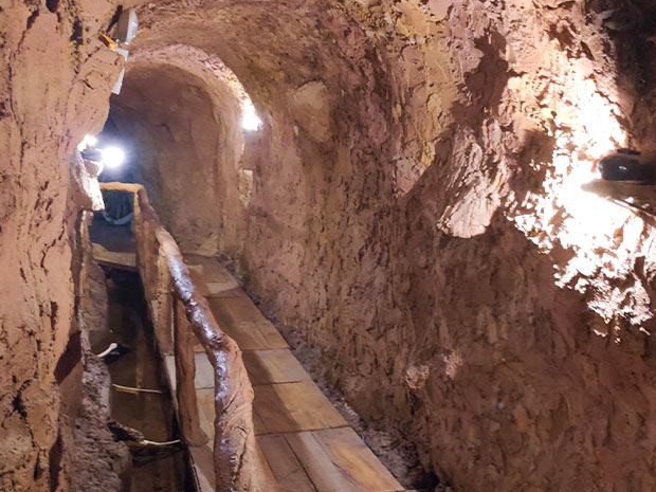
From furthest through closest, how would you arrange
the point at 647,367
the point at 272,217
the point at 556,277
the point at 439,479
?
1. the point at 272,217
2. the point at 439,479
3. the point at 556,277
4. the point at 647,367

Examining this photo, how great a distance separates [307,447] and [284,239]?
230cm

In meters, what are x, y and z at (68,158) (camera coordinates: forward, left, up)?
(2.31, 1.08, 0.36)

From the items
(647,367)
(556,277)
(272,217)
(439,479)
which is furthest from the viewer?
(272,217)

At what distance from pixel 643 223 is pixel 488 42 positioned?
110cm

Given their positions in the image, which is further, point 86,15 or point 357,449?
point 357,449

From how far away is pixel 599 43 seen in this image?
6.74ft

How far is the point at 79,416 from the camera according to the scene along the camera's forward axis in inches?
130

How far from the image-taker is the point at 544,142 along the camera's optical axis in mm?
2513

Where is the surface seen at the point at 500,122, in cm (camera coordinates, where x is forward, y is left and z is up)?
(270, -83, 59)

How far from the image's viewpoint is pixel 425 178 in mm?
3269

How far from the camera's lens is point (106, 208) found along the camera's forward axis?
1024cm

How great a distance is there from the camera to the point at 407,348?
357 cm

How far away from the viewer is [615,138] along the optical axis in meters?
2.15

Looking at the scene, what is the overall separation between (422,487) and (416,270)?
1.27 metres

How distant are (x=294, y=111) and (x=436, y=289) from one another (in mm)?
1981

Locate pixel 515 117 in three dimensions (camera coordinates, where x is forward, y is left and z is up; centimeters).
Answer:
(262, -87, 60)

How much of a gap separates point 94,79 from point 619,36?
81.4 inches

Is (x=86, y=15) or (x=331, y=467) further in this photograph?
(x=331, y=467)

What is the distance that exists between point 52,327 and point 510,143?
86.3 inches

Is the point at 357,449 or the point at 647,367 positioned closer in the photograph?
the point at 647,367

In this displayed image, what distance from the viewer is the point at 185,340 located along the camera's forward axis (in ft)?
11.7

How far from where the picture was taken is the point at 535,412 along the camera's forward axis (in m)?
2.64
